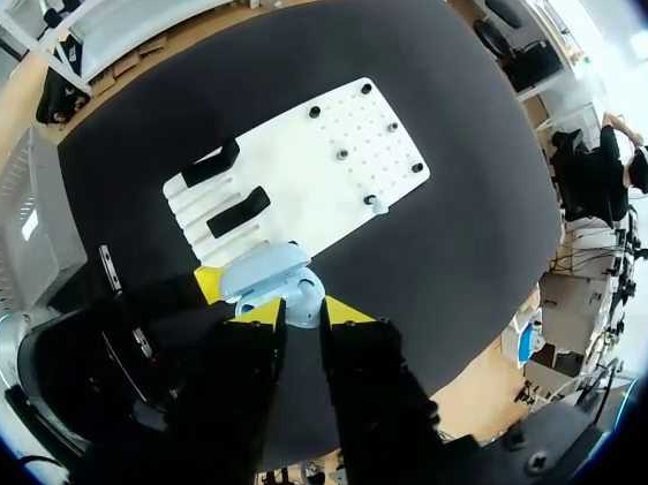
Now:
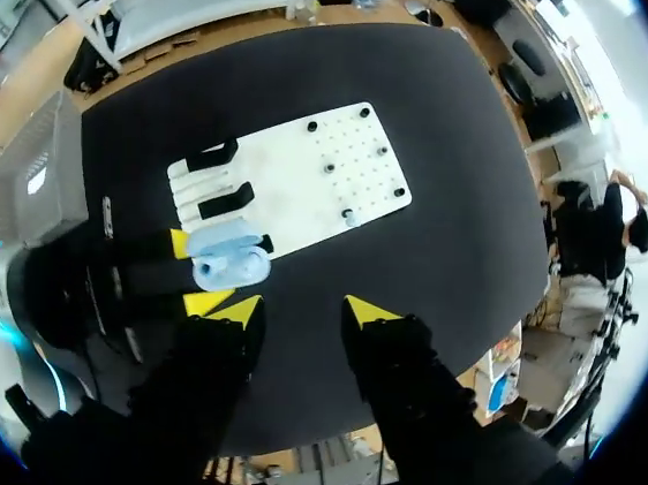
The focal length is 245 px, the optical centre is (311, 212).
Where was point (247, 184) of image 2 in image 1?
[258, 189]
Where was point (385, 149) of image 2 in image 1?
[395, 124]
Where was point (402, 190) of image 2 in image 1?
[420, 165]
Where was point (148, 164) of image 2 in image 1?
[140, 186]
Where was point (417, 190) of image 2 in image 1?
[434, 163]
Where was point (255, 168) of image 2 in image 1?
[262, 169]
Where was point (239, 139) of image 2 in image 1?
[238, 140]
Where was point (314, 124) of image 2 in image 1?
[316, 109]
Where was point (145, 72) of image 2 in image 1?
[116, 88]
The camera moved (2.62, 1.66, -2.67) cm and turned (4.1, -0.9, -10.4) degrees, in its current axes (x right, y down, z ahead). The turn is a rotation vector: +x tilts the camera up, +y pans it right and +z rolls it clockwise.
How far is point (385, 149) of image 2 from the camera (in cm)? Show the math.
Same point in image 1: (395, 124)
Lens distortion: too large to triangulate
Estimated depth ≈ 30.9 cm
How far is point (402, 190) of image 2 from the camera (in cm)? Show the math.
Same point in image 1: (420, 165)
Lens distortion: too large to triangulate
Estimated depth ≈ 30.8 cm
